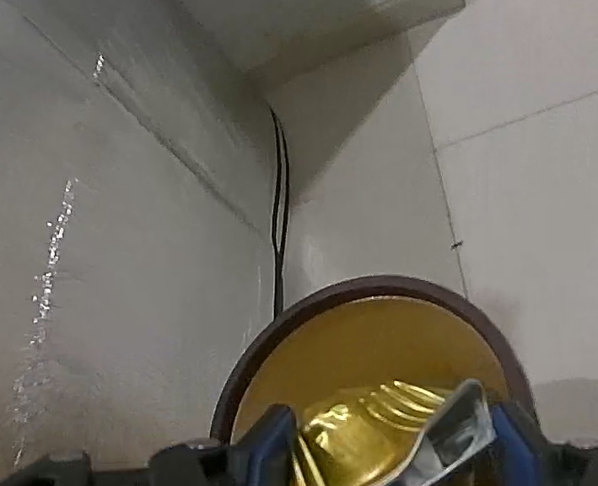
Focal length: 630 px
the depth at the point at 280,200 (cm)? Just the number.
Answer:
95.8
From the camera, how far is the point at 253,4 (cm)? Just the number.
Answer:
101.2
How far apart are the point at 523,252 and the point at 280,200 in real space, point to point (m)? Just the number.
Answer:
0.390
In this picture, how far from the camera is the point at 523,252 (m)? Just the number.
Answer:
0.711
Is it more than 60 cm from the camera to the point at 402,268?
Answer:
Yes.
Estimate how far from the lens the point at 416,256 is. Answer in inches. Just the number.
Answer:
31.1
